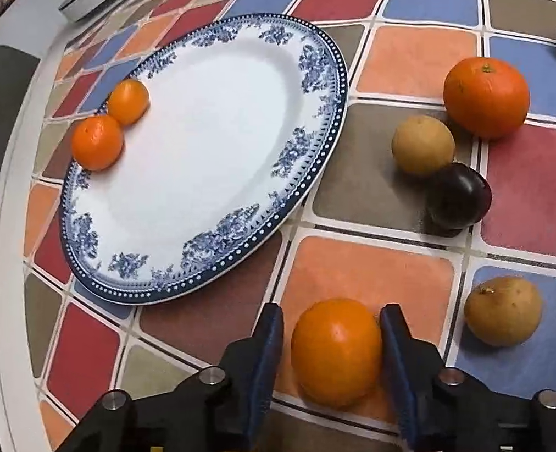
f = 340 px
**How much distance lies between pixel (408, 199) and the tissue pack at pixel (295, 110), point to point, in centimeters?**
not found

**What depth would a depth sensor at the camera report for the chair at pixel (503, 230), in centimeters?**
no chair in view

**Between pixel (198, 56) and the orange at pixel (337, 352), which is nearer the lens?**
orange at pixel (337, 352)

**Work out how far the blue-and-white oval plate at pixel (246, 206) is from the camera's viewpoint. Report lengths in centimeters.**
15.4

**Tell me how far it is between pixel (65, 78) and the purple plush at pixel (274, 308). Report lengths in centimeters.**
not in frame

